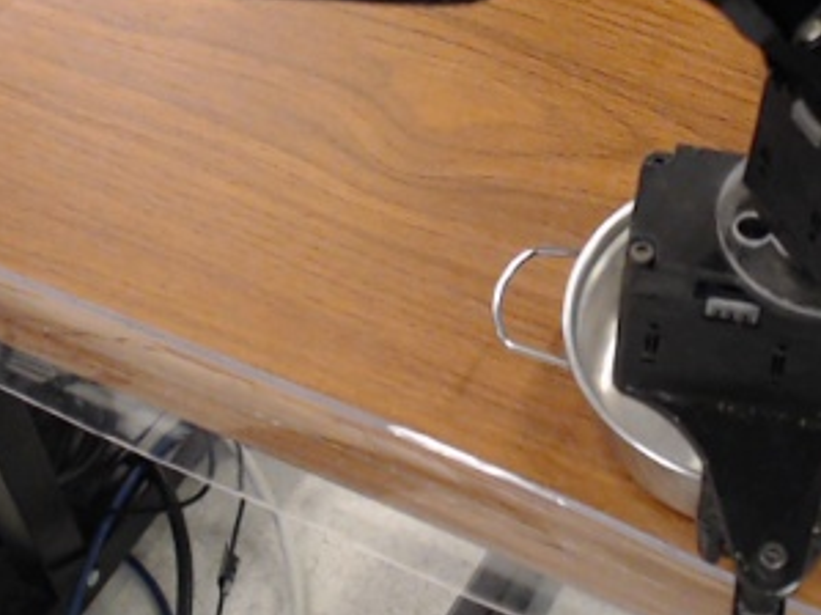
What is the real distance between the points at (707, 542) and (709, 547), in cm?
0.3
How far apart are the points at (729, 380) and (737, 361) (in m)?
0.007
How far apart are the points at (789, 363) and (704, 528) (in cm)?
4.8
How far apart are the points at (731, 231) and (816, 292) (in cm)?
1.9
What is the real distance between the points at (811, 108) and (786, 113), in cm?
0.6
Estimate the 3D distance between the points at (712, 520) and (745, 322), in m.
0.054
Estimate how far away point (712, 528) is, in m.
0.341
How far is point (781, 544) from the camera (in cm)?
31.0
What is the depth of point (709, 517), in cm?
33.7
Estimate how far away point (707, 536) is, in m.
0.344
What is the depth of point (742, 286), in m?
0.298
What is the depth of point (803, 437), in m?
0.325
